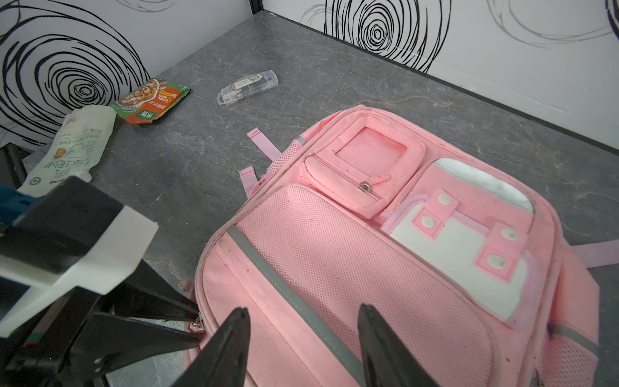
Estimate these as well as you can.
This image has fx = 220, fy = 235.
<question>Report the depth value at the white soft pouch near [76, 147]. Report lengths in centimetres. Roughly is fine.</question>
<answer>around 46 centimetres</answer>
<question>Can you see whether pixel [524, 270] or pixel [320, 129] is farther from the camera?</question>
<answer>pixel [320, 129]</answer>
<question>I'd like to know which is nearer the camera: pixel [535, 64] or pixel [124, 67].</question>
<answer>pixel [535, 64]</answer>
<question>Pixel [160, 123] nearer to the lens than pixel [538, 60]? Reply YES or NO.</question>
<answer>NO</answer>
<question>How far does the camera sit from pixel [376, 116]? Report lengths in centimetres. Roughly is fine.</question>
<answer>around 32 centimetres</answer>
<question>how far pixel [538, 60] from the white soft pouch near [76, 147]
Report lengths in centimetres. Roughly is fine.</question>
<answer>around 89 centimetres</answer>
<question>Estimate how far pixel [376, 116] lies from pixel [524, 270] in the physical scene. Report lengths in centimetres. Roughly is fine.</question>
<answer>around 23 centimetres</answer>
